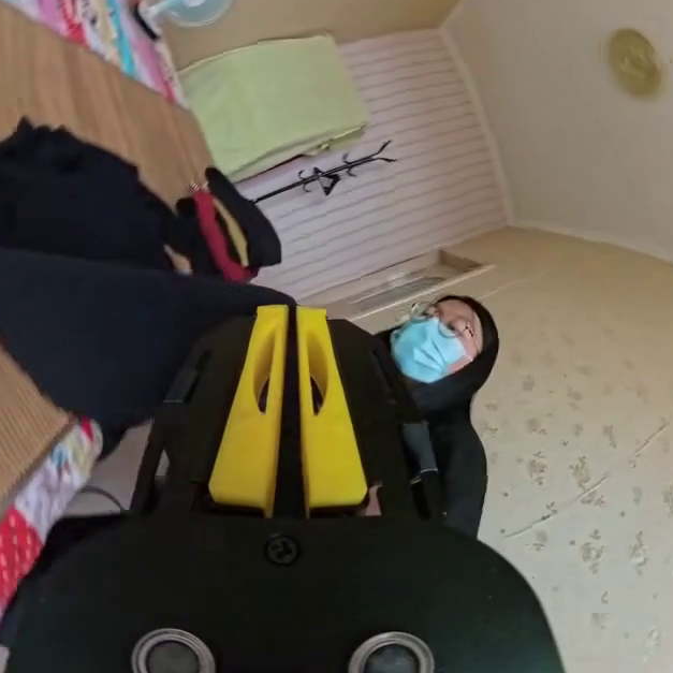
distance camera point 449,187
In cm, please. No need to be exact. 282 cm
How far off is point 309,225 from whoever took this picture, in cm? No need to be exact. 289 cm
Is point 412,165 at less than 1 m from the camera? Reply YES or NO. NO
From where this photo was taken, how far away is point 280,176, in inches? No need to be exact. 104 in
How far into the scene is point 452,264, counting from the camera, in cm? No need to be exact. 284 cm
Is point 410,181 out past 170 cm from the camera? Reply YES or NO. YES
